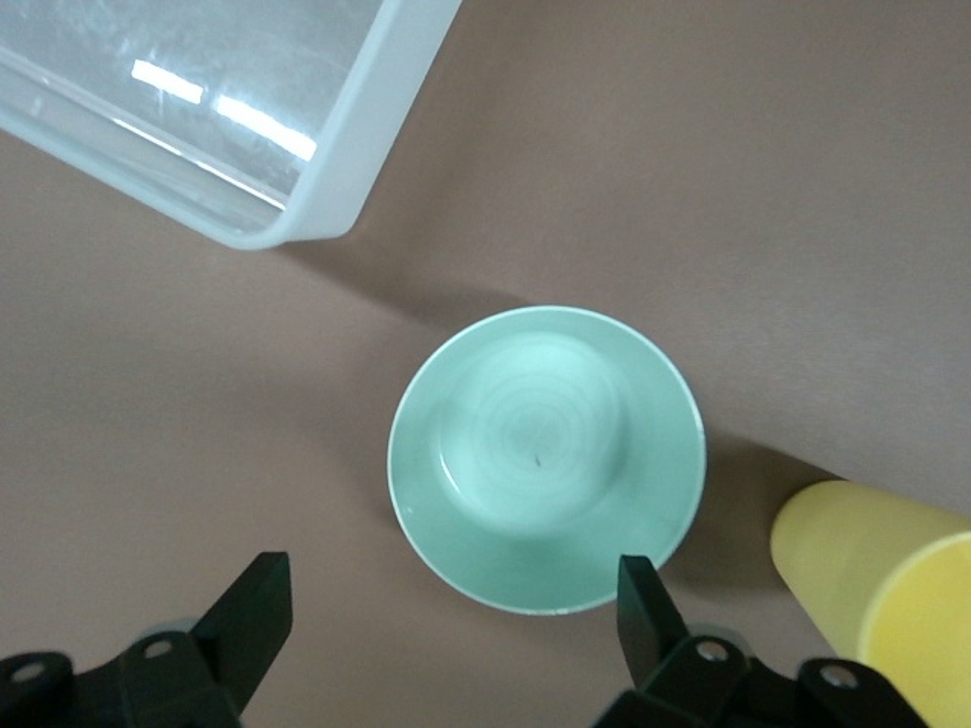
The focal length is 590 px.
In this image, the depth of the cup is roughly 20.2 cm.
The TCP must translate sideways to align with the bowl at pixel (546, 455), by 3.6 cm right.
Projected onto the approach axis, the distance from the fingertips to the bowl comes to 10.2 cm.
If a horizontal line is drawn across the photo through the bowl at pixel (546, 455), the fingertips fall below it.
